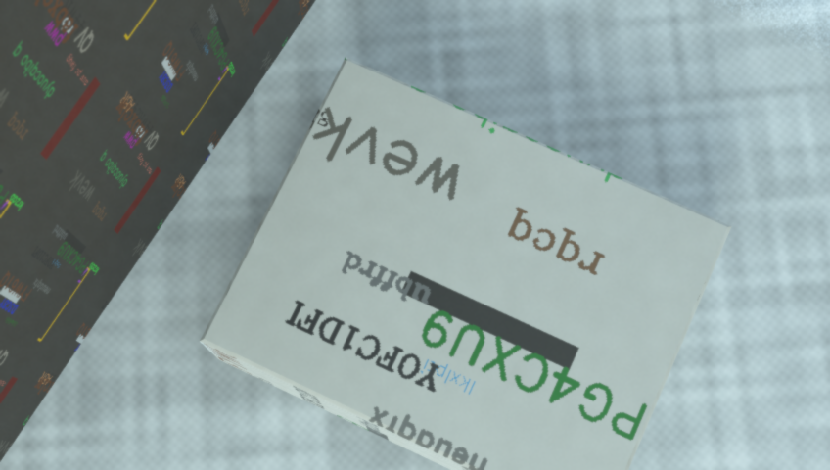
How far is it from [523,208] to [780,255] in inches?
2.71

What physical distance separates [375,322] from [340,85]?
54mm

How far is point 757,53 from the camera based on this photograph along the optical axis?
316 millimetres

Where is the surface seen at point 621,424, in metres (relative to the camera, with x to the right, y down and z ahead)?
(0.043, 0.039, 0.266)

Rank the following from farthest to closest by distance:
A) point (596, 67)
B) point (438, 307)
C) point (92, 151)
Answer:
point (596, 67) → point (438, 307) → point (92, 151)

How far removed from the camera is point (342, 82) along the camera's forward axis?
28.5cm

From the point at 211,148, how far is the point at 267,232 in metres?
0.041

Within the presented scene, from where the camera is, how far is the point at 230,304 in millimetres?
273

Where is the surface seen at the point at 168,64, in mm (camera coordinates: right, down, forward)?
(-49, -34, 257)

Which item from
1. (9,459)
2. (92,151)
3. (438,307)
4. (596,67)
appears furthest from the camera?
(596,67)

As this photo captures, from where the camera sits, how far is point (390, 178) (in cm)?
27.9

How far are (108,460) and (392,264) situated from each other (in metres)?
0.081

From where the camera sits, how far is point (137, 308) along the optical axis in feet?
0.991

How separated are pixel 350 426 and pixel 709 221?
9.2 cm

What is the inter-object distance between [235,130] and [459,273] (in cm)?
7.4

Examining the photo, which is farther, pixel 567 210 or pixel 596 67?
pixel 596 67

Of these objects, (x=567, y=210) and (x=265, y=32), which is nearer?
(x=567, y=210)

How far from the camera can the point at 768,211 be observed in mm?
306

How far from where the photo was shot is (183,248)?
0.305 metres

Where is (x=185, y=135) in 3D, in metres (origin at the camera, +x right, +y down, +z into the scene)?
(-0.051, -0.022, 0.287)

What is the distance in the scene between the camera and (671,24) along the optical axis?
31.8cm

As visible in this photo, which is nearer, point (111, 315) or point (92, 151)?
point (92, 151)

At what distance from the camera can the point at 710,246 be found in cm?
27.5
